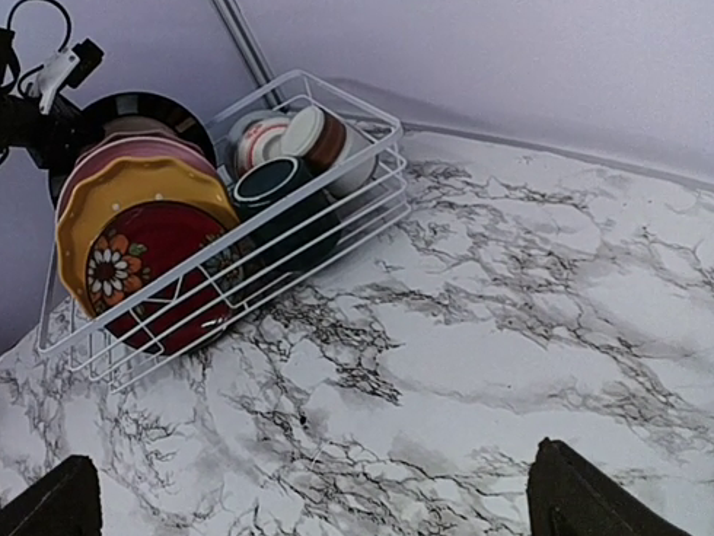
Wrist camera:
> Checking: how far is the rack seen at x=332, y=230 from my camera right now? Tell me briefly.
The depth is 19.2 in.
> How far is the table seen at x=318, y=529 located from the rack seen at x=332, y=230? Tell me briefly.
Looks like 10.8 in.
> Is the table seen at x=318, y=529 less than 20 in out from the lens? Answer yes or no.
Yes
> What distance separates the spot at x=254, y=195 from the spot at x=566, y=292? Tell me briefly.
Just about 11.3 in.
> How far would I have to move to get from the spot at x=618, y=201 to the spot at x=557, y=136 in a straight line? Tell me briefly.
My estimate is 5.1 in.
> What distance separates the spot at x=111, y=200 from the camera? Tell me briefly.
The spot at x=111, y=200 sits about 17.3 in away.
